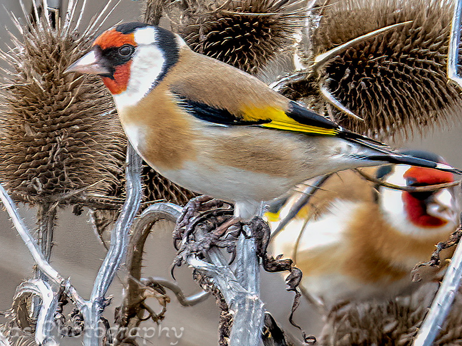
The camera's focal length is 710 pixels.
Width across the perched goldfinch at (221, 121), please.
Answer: The perched goldfinch at (221, 121): about 3.6cm.
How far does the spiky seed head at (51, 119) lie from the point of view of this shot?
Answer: It's about 24.4cm away.
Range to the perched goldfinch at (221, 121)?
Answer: Estimated at 19.9cm.
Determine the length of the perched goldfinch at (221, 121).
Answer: I'd say 11.2cm.
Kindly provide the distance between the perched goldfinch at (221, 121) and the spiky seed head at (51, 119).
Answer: About 7.6cm apart.
